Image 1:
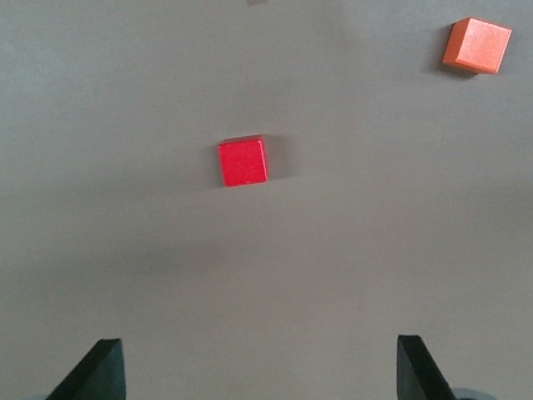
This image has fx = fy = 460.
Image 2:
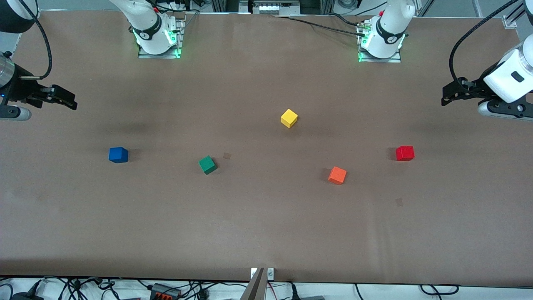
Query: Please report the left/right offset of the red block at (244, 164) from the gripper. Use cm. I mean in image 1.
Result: Left by 4.5 cm.
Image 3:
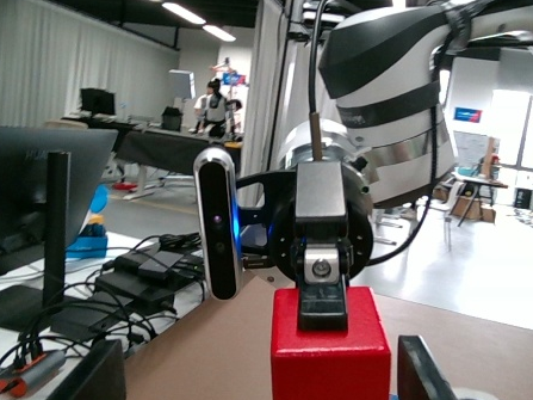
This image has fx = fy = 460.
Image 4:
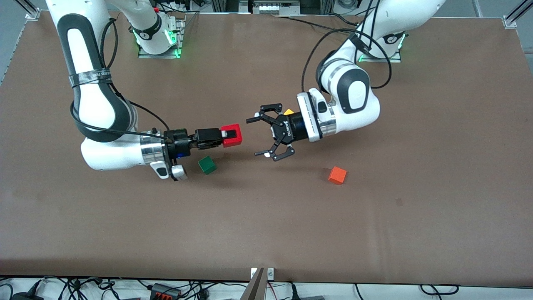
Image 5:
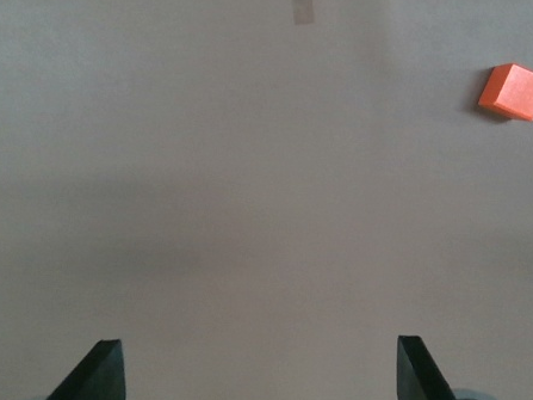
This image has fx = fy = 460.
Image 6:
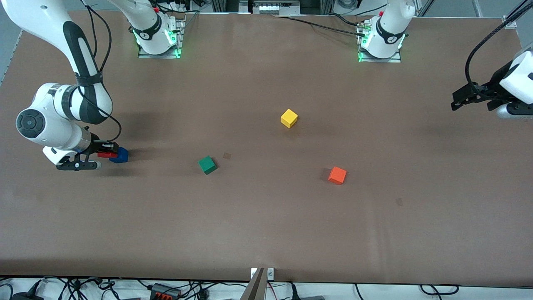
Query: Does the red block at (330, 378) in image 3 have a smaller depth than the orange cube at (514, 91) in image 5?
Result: Yes.
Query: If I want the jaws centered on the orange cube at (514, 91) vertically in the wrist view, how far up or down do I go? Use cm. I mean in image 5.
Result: Up by 11.9 cm.
